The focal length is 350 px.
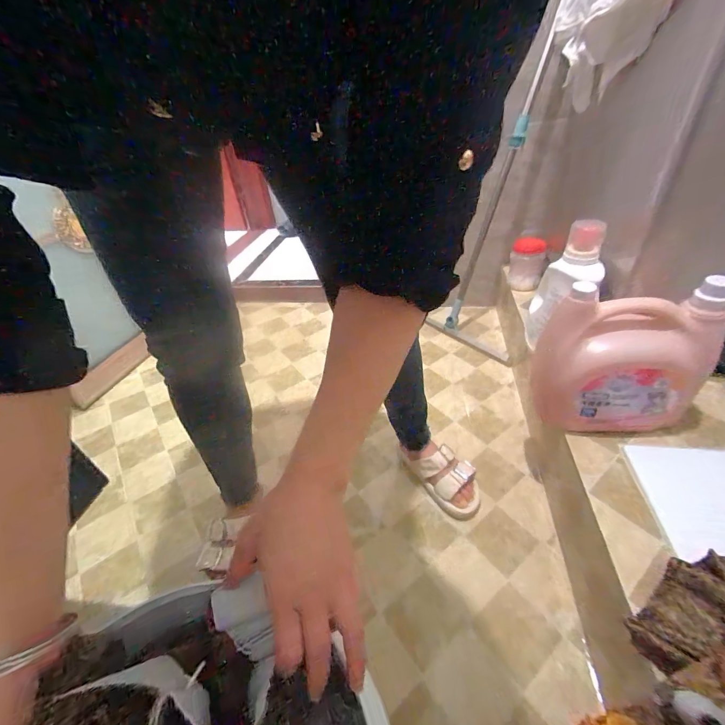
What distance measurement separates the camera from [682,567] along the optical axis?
399mm

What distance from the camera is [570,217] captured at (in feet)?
2.893

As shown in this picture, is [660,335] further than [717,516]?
No

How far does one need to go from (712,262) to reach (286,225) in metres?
2.239

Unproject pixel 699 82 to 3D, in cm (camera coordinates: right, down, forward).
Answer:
(45.7, -37.8, 46.0)

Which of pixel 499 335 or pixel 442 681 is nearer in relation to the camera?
pixel 442 681

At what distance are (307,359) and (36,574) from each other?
98.8 cm

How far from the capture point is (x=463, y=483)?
0.714 metres

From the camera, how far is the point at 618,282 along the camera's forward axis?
26.79 inches

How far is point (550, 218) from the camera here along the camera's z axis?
974 millimetres

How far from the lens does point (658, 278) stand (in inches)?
23.63

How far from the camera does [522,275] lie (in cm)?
104.2

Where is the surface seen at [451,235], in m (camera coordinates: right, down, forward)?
(0.065, -0.091, 0.247)

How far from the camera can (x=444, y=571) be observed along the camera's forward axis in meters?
0.623

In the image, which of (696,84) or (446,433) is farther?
(446,433)

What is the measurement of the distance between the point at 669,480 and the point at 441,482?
0.444 metres

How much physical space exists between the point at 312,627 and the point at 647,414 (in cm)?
62.0

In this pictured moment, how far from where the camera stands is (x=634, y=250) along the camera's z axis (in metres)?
0.641

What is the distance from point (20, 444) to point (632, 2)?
0.893 metres

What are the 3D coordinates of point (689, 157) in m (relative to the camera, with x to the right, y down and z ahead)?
(0.493, -0.308, 0.509)

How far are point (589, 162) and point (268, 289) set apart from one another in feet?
4.356

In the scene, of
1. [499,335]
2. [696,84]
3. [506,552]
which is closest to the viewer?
[696,84]

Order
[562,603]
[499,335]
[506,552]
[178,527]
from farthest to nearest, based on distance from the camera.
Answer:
[499,335], [178,527], [506,552], [562,603]
